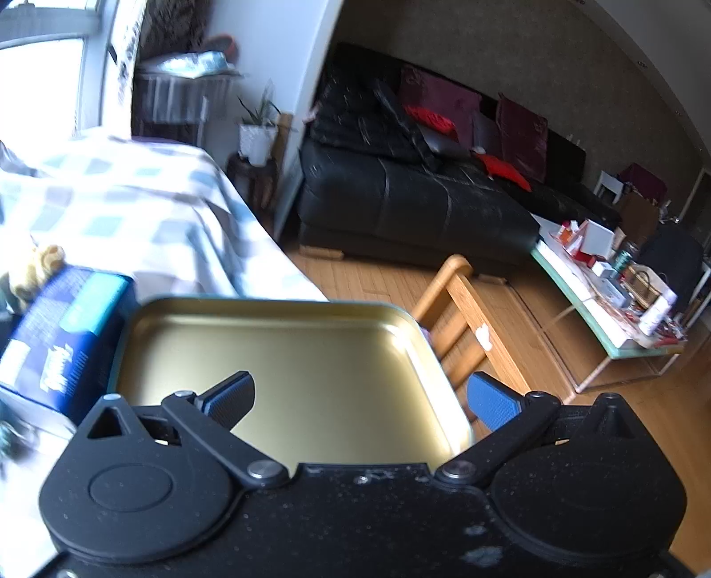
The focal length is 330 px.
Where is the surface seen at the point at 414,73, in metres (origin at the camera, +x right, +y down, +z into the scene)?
(0.341, -1.486, 1.882)

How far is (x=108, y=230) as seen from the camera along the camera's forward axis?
36.8 cm

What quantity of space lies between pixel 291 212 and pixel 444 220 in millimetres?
523

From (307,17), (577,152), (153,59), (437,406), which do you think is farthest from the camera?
(577,152)

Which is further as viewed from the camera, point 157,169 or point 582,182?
point 582,182

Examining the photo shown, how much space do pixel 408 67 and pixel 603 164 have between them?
252.7 cm

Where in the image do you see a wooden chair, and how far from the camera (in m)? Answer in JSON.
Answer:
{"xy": [471, 311], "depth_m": 0.360}

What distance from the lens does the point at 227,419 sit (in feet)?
0.308

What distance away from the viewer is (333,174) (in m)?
0.964

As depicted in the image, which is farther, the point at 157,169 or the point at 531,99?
the point at 531,99

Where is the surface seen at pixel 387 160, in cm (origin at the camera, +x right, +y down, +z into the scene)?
(8.2, -47.8, 113.8)

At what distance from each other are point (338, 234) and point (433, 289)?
74.5cm

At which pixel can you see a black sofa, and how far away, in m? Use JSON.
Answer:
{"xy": [400, 209], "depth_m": 1.061}

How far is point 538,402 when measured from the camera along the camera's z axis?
80mm

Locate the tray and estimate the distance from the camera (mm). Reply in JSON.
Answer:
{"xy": [285, 351], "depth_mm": 318}

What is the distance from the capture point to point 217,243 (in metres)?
0.470

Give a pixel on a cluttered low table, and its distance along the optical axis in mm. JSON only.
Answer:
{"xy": [613, 303], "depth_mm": 945}

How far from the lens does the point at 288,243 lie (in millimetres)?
1159

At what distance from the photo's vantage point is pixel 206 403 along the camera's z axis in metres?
0.086

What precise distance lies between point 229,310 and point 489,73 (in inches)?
108.50

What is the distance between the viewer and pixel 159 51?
28.87 inches
